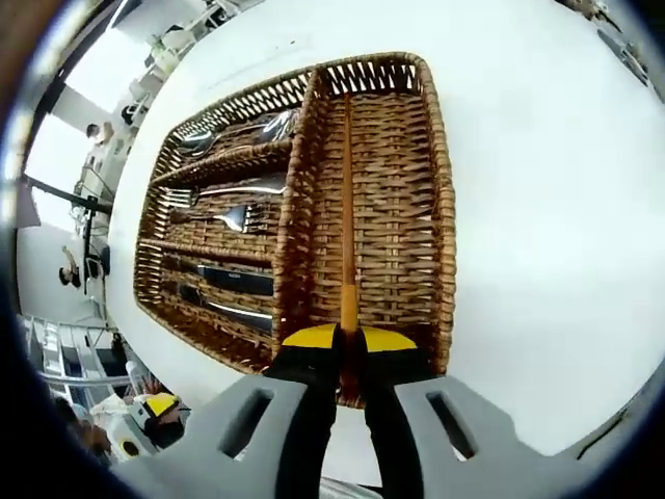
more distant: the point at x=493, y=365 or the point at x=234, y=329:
point at x=234, y=329
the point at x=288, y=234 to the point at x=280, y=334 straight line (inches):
2.4
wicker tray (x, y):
x=449, y=218
